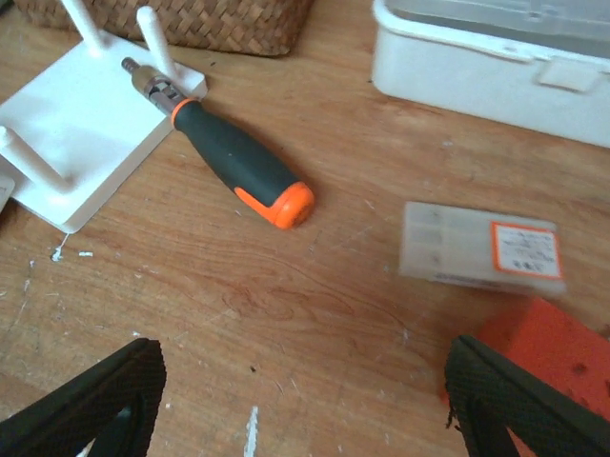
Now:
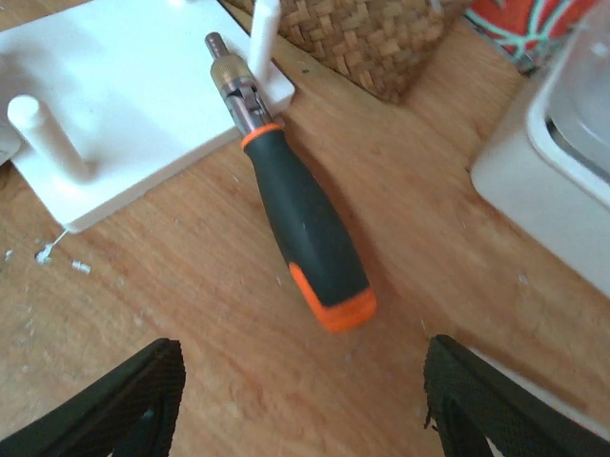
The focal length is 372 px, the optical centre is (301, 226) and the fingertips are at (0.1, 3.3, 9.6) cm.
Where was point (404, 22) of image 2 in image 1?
out of view
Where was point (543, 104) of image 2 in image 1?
out of view
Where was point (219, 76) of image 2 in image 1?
[139, 84]
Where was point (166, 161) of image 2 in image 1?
[123, 158]
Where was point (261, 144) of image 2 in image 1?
[183, 116]
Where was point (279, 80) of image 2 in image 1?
[190, 74]
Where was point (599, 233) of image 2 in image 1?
[479, 73]
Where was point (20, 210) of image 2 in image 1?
[31, 232]
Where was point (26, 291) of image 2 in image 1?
[51, 283]
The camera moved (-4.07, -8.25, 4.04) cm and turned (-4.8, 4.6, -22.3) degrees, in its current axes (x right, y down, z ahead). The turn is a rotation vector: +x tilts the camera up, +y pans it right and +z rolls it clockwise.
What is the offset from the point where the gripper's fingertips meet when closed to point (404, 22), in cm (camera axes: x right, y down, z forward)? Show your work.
Same point in image 1: out of view, so can't triangulate
Estimated depth ≈ 20.8 cm
Right of the camera ≈ 5.8 cm
Down from the camera ≈ -11.6 cm
From the fingertips = (right, down, depth) - fingertips = (5.8, -11.6, 20.8) - (0.1, 3.3, 9.6) = (5.7, -14.9, 11.2) cm
If I closed now, would that point be between the fingertips? no
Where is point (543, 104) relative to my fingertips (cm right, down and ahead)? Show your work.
Same point in image 1: out of view, so can't triangulate
Estimated depth ≈ 20.8 cm
Right of the camera ≈ 13.7 cm
Down from the camera ≈ -7.0 cm
From the fingertips = (right, down, depth) - fingertips = (13.7, -7.0, 20.8) - (0.1, 3.3, 9.6) = (13.6, -10.3, 11.2) cm
If I closed now, would that point be between the fingertips? no
